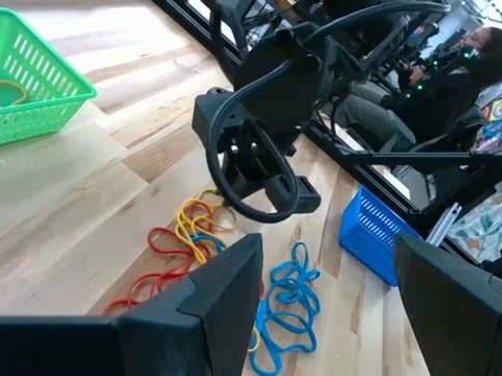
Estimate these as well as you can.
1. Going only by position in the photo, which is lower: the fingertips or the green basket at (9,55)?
The fingertips.
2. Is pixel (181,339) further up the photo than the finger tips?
No.
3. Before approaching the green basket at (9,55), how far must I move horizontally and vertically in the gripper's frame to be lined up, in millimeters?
Left by 292 mm, up by 67 mm.
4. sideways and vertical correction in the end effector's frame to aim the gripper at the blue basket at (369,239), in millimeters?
Right by 92 mm, down by 189 mm.
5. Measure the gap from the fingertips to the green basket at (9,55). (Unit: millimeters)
Approximately 391 mm.
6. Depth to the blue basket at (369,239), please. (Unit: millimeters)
Approximately 512 mm.
